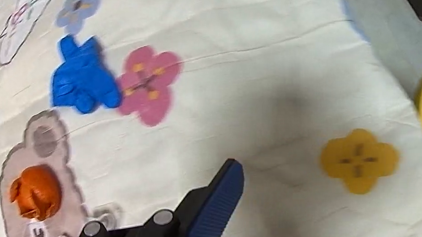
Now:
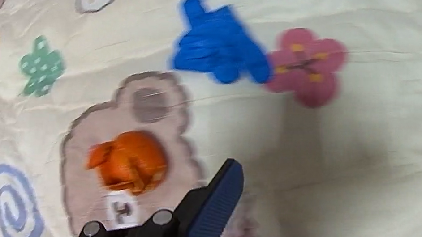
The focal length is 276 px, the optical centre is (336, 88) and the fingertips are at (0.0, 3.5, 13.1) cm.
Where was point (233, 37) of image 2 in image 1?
[83, 70]
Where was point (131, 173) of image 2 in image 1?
[32, 203]
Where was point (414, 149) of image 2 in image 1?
[261, 158]
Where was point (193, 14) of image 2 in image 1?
[67, 52]
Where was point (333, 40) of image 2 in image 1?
[169, 53]
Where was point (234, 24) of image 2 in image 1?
[90, 56]
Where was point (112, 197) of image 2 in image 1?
[32, 224]
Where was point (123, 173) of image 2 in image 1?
[29, 203]
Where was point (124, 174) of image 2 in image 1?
[30, 203]
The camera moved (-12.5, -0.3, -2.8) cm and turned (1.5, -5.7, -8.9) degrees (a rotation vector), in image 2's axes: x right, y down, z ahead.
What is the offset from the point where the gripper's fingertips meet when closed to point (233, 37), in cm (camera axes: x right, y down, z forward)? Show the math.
In image 1: (83, 70)
Lens distortion: too large to triangulate
Depth ~ 23.3 cm
Right of the camera ~ -9.2 cm
Down from the camera ~ -4.6 cm
From the fingertips = (right, down, depth) - fingertips = (-9.2, -4.6, 23.3) - (0.0, 3.5, 13.1) = (-9.2, -8.1, 10.2) cm
Would closing now pinch that exact spot? no
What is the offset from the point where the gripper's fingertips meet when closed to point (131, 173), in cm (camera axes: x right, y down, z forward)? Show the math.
In image 1: (32, 203)
Lens distortion: too large to triangulate
Depth ~ 17.4 cm
Right of the camera ~ -17.0 cm
Down from the camera ~ 7.1 cm
From the fingertips = (right, down, depth) - fingertips = (-17.0, 7.1, 17.4) - (0.0, 3.5, 13.1) = (-17.0, 3.6, 4.3) cm
Would closing now pinch that exact spot? no
